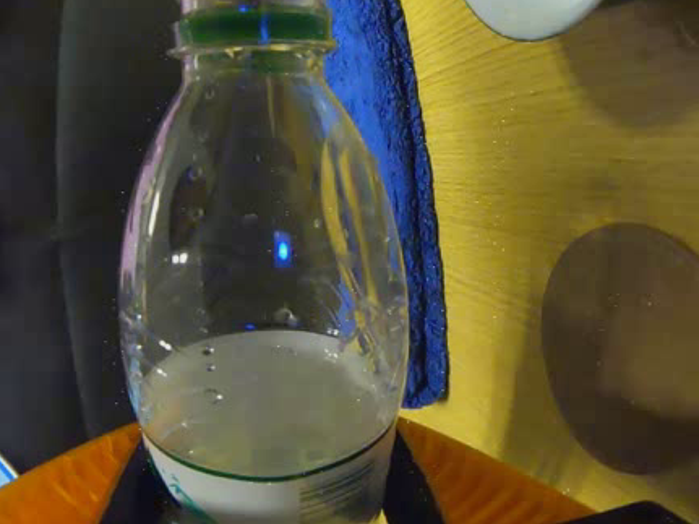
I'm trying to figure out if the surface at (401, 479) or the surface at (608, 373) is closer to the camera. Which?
the surface at (401, 479)
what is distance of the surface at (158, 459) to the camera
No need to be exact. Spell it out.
ten centimetres
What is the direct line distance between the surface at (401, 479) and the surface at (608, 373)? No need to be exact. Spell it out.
eight centimetres
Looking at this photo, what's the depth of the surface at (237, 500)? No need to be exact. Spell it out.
ten centimetres
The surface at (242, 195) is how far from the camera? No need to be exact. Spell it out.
nine centimetres
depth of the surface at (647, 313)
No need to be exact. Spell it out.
fourteen centimetres
